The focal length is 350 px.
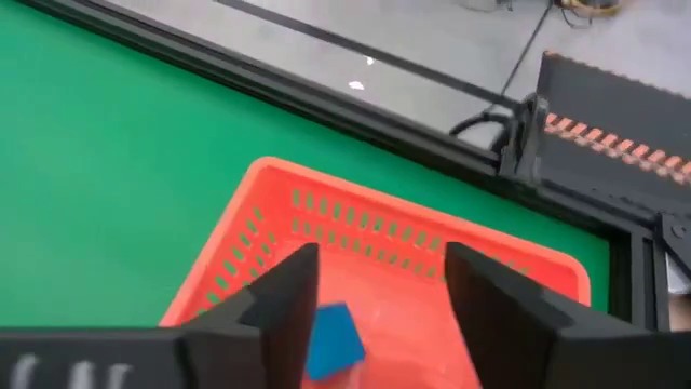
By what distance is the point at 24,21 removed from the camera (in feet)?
0.865

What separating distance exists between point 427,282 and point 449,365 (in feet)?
0.138

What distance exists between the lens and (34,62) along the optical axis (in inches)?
9.65

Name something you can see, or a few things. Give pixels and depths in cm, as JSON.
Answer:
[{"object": "red bin", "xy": [270, 233], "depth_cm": 18.0}, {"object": "blue block", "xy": [333, 337], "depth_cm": 16.1}]

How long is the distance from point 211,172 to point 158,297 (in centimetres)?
7.7

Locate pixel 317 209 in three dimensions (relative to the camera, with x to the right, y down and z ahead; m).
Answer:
(-0.014, 0.006, 0.169)

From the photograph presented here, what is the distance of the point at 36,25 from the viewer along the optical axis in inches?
10.35

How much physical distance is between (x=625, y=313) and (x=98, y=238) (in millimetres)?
284

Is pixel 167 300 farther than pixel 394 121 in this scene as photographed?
No

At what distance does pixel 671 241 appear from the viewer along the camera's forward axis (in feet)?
0.659

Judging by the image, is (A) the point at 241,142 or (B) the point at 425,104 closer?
(A) the point at 241,142

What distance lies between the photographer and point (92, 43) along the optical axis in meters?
0.260

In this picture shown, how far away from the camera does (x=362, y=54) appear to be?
0.990 metres

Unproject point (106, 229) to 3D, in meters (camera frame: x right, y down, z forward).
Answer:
(-0.131, 0.018, 0.191)

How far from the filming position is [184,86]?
9.72 inches

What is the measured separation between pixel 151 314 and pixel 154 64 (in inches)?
7.14

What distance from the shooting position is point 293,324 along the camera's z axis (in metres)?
0.075

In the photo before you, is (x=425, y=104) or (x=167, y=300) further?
(x=425, y=104)
